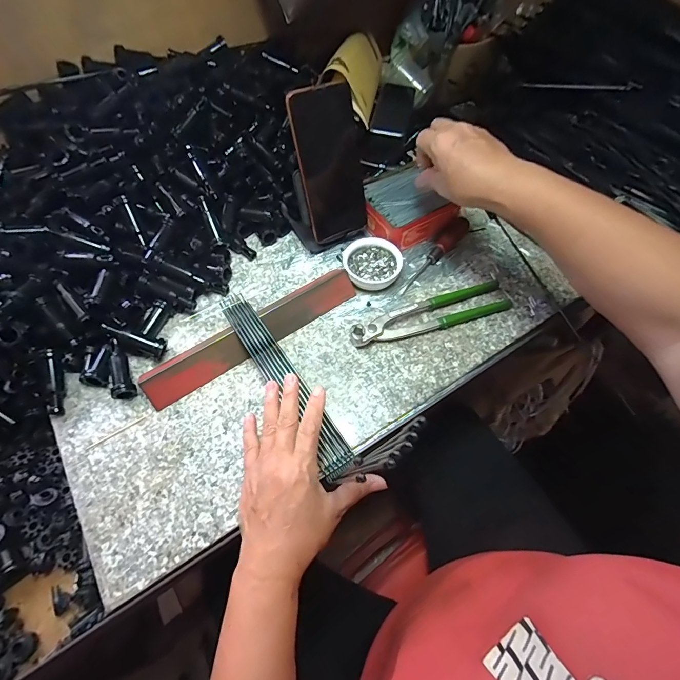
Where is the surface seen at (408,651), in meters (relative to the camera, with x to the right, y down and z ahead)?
(0.061, 0.276, 0.336)

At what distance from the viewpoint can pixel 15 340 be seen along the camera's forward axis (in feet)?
1.301

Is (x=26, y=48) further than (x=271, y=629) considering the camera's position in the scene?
Yes

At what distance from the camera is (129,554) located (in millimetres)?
335

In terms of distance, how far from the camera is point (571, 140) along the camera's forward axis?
0.547 metres

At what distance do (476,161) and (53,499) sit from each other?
52.5 cm

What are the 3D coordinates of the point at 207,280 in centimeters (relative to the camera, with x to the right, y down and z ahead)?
(-16.1, -7.3, 46.2)

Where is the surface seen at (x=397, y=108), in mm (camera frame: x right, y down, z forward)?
(89, -358, 586)

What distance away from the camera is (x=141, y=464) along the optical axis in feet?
1.227

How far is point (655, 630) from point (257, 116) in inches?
26.13

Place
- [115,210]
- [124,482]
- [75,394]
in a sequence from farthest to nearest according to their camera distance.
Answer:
[115,210], [75,394], [124,482]

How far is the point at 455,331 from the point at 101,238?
0.429 meters

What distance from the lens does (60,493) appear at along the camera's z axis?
36.8cm

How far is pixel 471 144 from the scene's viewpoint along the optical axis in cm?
38.0

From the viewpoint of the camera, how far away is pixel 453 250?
20.39 inches

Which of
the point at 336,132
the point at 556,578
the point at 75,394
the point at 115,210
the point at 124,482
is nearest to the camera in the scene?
the point at 556,578

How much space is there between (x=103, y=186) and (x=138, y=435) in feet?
1.016

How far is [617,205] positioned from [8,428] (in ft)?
2.026

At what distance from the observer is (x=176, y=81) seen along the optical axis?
20.59 inches

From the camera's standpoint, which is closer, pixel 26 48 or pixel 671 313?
pixel 671 313

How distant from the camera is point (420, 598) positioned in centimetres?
43.2

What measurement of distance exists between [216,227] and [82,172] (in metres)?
0.171

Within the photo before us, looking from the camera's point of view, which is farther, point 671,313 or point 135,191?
point 135,191
